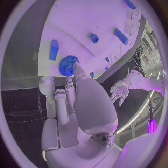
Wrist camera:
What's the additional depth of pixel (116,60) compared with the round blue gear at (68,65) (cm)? 11.9 centimeters
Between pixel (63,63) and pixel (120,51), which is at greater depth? pixel (120,51)
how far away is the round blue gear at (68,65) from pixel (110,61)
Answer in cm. 24.0 centimeters
